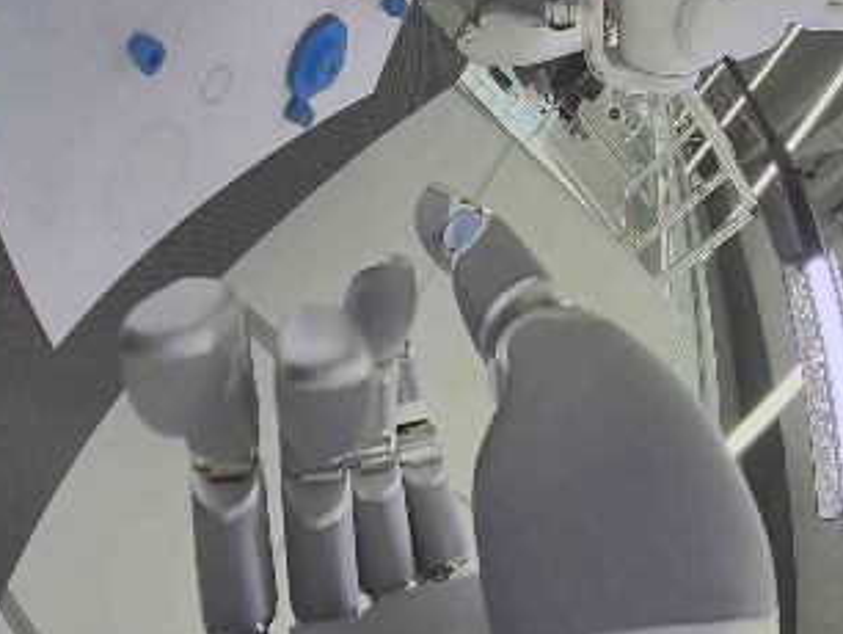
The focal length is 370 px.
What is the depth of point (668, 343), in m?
1.297
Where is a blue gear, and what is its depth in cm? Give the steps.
Pixel: (315, 62)
Edge pixels: (289, 116), (337, 20)
Span in pixels = sqrt((337 - 289)^2 + (116 - 20)^2) = 107 px
True span ≈ 7.7 cm
Distance from the camera = focal length * true span / span in pixels = 370 * 7.7 / 107 = 26.6 cm
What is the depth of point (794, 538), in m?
1.661
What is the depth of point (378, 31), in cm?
32.2
